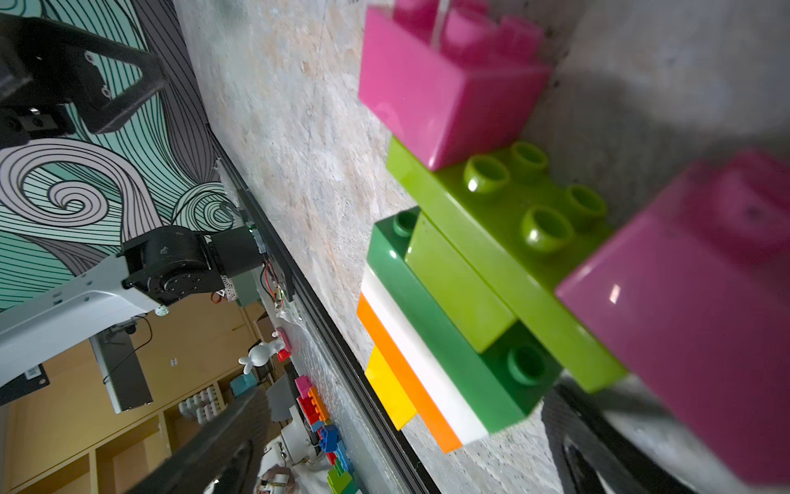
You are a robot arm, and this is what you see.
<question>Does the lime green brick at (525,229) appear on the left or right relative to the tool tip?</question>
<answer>Right for the lime green brick at (525,229).</answer>
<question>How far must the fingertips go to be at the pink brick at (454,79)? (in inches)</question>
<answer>My estimate: 3.6 in.</answer>
